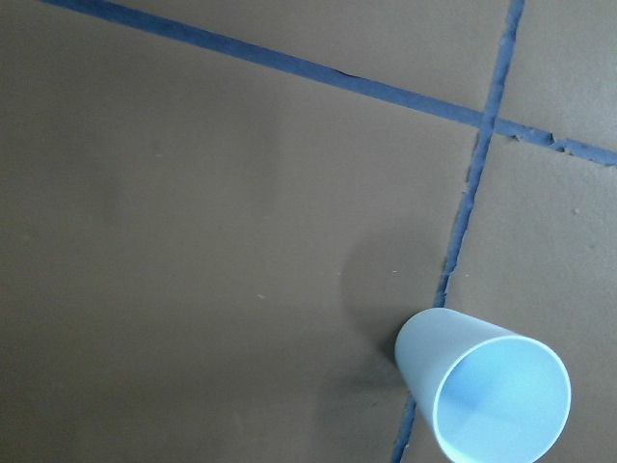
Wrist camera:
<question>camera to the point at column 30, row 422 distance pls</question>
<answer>It's 27.0 cm away.</answer>
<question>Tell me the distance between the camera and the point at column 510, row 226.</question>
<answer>Around 30.7 cm.</answer>
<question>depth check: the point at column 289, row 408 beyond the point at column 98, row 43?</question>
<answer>yes</answer>
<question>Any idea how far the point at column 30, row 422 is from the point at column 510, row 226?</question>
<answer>It comes to 33.2 cm.</answer>
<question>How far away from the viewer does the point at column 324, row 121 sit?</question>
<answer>Somewhere near 27.6 cm.</answer>
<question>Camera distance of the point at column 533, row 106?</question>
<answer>Its depth is about 30.0 cm.</answer>
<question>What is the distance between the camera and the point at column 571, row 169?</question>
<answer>The depth is 31.0 cm.</answer>
